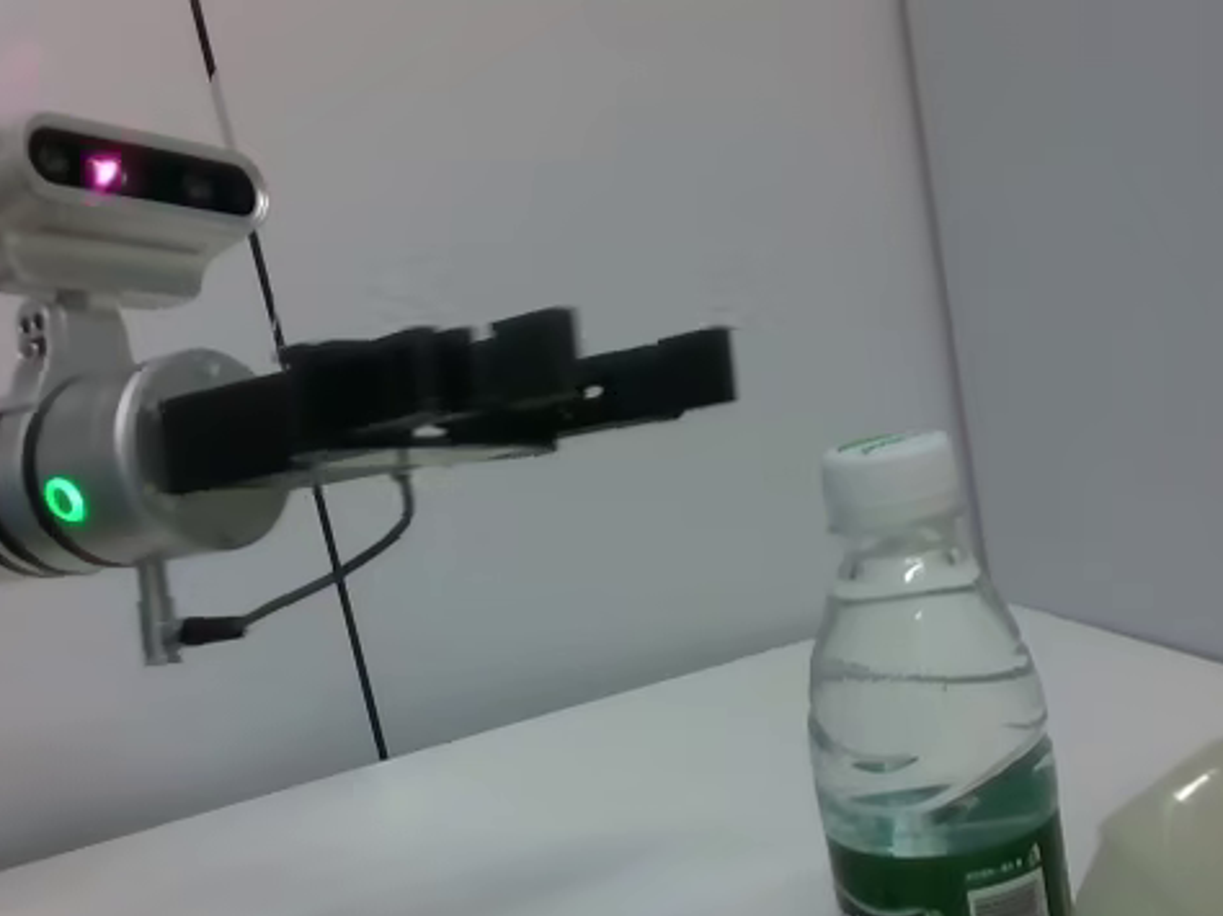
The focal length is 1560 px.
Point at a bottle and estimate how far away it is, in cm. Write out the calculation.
Pixel: (943, 829)
Edges: (818, 810), (1057, 770)
Size in pixels = sqrt((1057 - 818)^2 + (810 - 770)^2) = 242 px
Actual size: about 5.9 cm
Distance from the camera = focal length * actual size / size in pixels = 1560 * 5.9 / 242 = 38.0 cm
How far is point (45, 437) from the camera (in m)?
0.399
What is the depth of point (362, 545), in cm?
80.5
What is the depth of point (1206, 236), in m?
0.647
